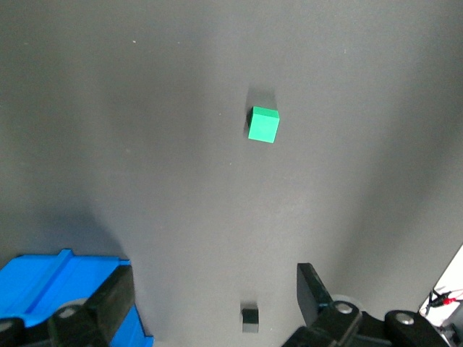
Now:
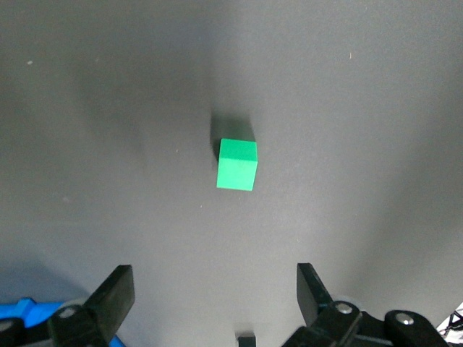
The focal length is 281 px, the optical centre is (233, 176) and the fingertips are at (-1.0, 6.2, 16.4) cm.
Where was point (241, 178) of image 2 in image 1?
[266, 131]
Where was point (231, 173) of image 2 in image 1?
[259, 126]
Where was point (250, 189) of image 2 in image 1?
[272, 141]
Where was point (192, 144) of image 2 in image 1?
[232, 110]
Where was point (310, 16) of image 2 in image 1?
[319, 23]
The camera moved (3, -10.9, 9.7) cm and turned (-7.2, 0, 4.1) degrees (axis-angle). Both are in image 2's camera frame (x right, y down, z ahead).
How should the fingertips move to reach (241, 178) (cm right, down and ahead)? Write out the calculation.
In image 1: (266, 131)
Lens distortion: small
Corrected for the turn = (266, 131) rotated by (7.2, 0, -4.1) degrees = (262, 92)
Shift in y = 92 - 178 = -86 px
Pixels from centre = 92 - 176 = -84 px
Depth = (focal length * move down - pixels from centre * move ahead) / shift = (281 * (-10.9) - (-84) * 9.7) / (-86) = (-3062.9 - (-814.8)) / (-86) = -2248.1 / (-86) = 26.1 cm
Right of the camera = (x - centre x) * depth / focal length = (241 - 233) * 26.1 / 281 = 0.7 cm
Down from the camera = (y - centre y) * depth / focal length = (178 - 176) * 26.1 / 281 = 0.2 cm
From the fingertips = (right, down, depth) - fingertips = (0.7, 0.2, 26.1) - (-1.0, 6.2, 16.4) = (1.7, -6.0, 9.7) cm
Would closing now pinch that exact spot? no
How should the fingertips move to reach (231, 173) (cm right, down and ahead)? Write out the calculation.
In image 1: (259, 126)
Lens distortion: small
Corrected for the turn = (259, 126) rotated by (7.2, 0, -4.1) degrees = (255, 87)
Shift in y = 87 - 173 = -86 px
Pixels from centre = 87 - 176 = -89 px
Depth = (focal length * move down - pixels from centre * move ahead) / shift = (281 * (-10.9) - (-89) * 9.7) / (-86) = (-3062.9 - (-863.3)) / (-86) = -2199.6 / (-86) = 25.6 cm
Right of the camera = (x - centre x) * depth / focal length = (231 - 233) * 25.6 / 281 = -0.2 cm
Down from the camera = (y - centre y) * depth / focal length = (173 - 176) * 25.6 / 281 = -0.3 cm
From the fingertips = (right, down, depth) - fingertips = (-0.2, -0.3, 25.6) - (-1.0, 6.2, 16.4) = (0.8, -6.5, 9.2) cm
Would closing now pinch that exact spot? no
